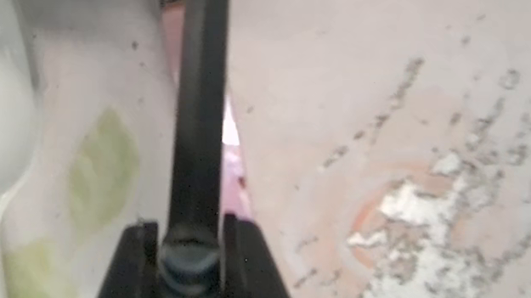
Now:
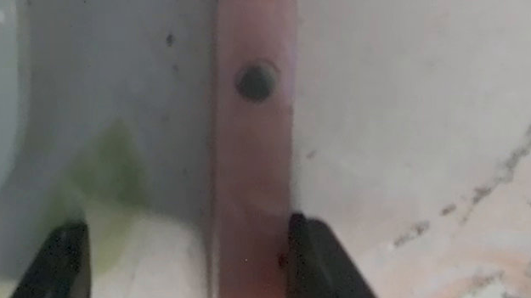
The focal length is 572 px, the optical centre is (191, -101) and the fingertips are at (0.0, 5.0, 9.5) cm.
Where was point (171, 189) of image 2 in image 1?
[153, 150]
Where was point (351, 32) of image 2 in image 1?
[261, 20]
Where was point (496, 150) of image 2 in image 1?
[386, 86]
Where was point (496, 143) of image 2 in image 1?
[385, 82]
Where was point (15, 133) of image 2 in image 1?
[38, 126]
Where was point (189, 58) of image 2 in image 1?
[150, 56]
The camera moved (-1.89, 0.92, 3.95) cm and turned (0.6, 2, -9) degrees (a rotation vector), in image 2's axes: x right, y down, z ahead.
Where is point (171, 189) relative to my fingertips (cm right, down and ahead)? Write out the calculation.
In image 1: (153, 150)
Lens distortion: small
Without the rotation = (153, 150) rotated by (-0.6, -2, 9) degrees = (93, 148)
Shift in x = 93 - 171 = -78 px
Pixels from centre = 93 - 191 = -98 px
Depth = (focal length × move right - pixels from centre × move ahead) / shift = (572 × (-1.89) - (-98) × 3.95) / (-78) = (-1081.08 - (-387.1)) / (-78) = -693.98 / (-78) = 8.9 cm
Right of the camera ≈ -0.3 cm
Down from the camera ≈ 4.2 cm
From the fingertips = (right, down, depth) - fingertips = (-0.3, 4.2, 8.9) - (0.0, 5.0, 9.5) = (-0.3, -0.8, -0.6) cm
Would closing now pinch that exact spot? maybe
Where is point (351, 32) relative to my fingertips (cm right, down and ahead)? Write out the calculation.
In image 1: (261, 20)
Lens distortion: small
Without the rotation = (261, 20) rotated by (-0.6, -2, 9) degrees = (221, 34)
Shift in x = 221 - 351 = -130 px
Pixels from centre = 221 - 191 = 30 px
Depth = (focal length × move right - pixels from centre × move ahead) / shift = (572 × (-1.89) - 30 × 3.95) / (-130) = (-1081.08 - 118.5) / (-130) = -1199.58 / (-130) = 9.2 cm
Right of the camera = (x - centre x) × depth / focal length = (351 - 191) × 9.2 / 572 = 2.6 cm
Down from the camera = (y - centre y) × depth / focal length = (32 - (-101)) × 9.2 / 572 = 2.1 cm
From the fingertips = (right, down, depth) - fingertips = (2.6, 2.1, 9.2) - (0.0, 5.0, 9.5) = (2.6, -2.9, -0.3) cm
Would closing now pinch that exact spot? no
